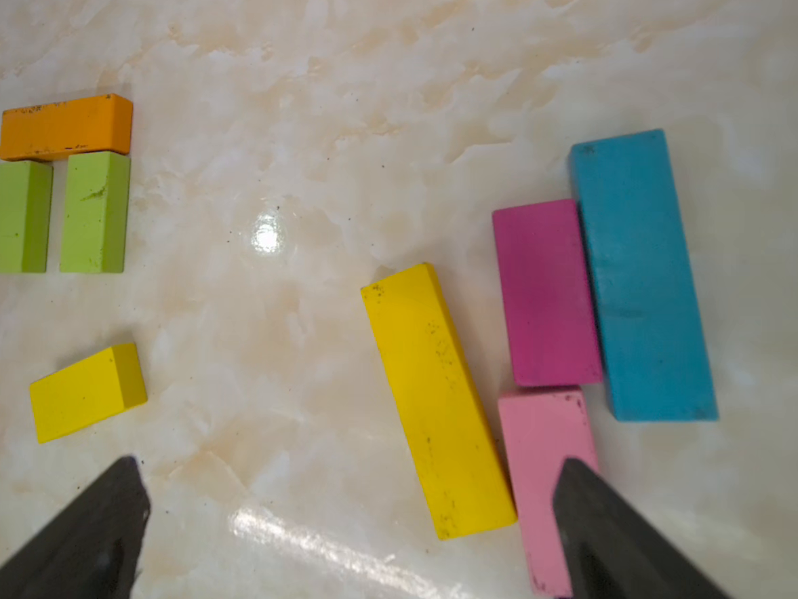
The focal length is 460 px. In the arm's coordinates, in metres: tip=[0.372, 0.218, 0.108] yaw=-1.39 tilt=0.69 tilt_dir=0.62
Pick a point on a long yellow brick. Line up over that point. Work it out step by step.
Long yellow brick: pixel (436, 400)
Spot straight below the gripper: (432, 414)
Offset right in the picture ~ 0.002 m
Offset up in the picture ~ 0.005 m
Picture right, in the arm's axes = (cos(yaw), sin(yaw)) = (cos(-1.39), sin(-1.39)) = (0.180, -0.984)
Picture up, in the arm's axes = (-sin(yaw), cos(yaw)) = (0.984, 0.180)
Move = offset right * picture right + offset up * picture up = 0.002 * (0.180, -0.984) + 0.005 * (0.984, 0.180) = (0.005, -0.001) m
Target = tip + move = (0.372, 0.218) + (0.005, -0.001) = (0.377, 0.217) m
Length of the move = sqrt(0.005**2 + (-0.001)**2) = 0.005 m
Already lined up (within 0.02 m)? 0.005 < 0.02, so yes
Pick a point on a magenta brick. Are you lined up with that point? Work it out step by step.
Magenta brick: pixel (544, 292)
Spot straight below the gripper: (432, 414)
Offset right in the picture ~ 0.041 m
Offset up in the picture ~ 0.042 m
Picture right, in the arm's axes = (cos(yaw), sin(yaw)) = (cos(-1.39), sin(-1.39)) = (0.180, -0.984)
Picture up, in the arm's axes = (-sin(yaw), cos(yaw)) = (0.984, 0.180)
Move = offset right * picture right + offset up * picture up = 0.041 * (0.180, -0.984) + 0.042 * (0.984, 0.180) = (0.049, -0.033) m
Target = tip + move = (0.372, 0.218) + (0.049, -0.033) = (0.421, 0.185) m
Length of the move = sqrt(0.049**2 + (-0.033)**2) = 0.059 m
Lined up (within 0.02 m)? 0.059 >= 0.02, so no
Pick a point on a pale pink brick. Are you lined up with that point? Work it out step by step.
Pale pink brick: pixel (544, 462)
Spot straight below the gripper: (432, 414)
Offset right in the picture ~ 0.038 m
Offset up in the picture ~ -0.012 m
Picture right, in the arm's axes = (cos(yaw), sin(yaw)) = (cos(-1.39), sin(-1.39)) = (0.180, -0.984)
Picture up, in the arm's axes = (-sin(yaw), cos(yaw)) = (0.984, 0.180)
Move = offset right * picture right + offset up * picture up = 0.038 * (0.180, -0.984) + (-0.012) * (0.984, 0.180) = (-0.005, -0.040) m
Target = tip + move = (0.372, 0.218) + (-0.005, -0.040) = (0.367, 0.178) m
Length of the move = sqrt((-0.005)**2 + (-0.040)**2) = 0.040 m
Lined up (within 0.02 m)? 0.040 >= 0.02, so no
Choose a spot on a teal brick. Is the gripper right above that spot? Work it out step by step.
Teal brick: pixel (641, 279)
Spot straight below the gripper: (432, 414)
Offset right in the picture ~ 0.071 m
Offset up in the picture ~ 0.046 m
Picture right, in the arm's axes = (cos(yaw), sin(yaw)) = (cos(-1.39), sin(-1.39)) = (0.180, -0.984)
Picture up, in the arm's axes = (-sin(yaw), cos(yaw)) = (0.984, 0.180)
Move = offset right * picture right + offset up * picture up = 0.071 * (0.180, -0.984) + 0.046 * (0.984, 0.180) = (0.058, -0.062) m
Target = tip + move = (0.372, 0.218) + (0.058, -0.062) = (0.430, 0.156) m
Length of the move = sqrt(0.058**2 + (-0.062)**2) = 0.085 m
Lined up (within 0.02 m)? 0.085 >= 0.02, so no
